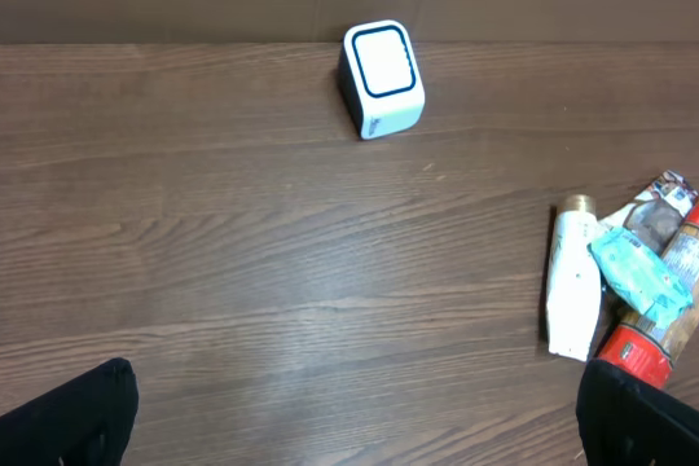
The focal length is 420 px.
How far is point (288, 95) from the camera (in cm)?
57.9
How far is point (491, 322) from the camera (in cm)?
53.0
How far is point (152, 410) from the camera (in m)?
0.44
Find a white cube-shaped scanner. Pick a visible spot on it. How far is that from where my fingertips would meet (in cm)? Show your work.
Where the fingertips would meet: at (346, 383), depth ≈ 9.5 cm
White cube-shaped scanner: at (381, 84), depth ≈ 52.7 cm
Forward = object depth − fingertip depth = 52.7 − 9.5 = 43.2 cm
Right of the fingertips ≈ 4.0 cm
Down from the fingertips ≈ -22.1 cm
Total distance = √(forward² + right² + down²) = √(43.2² + 4.0² + (-22.1)²) = 48.7 cm
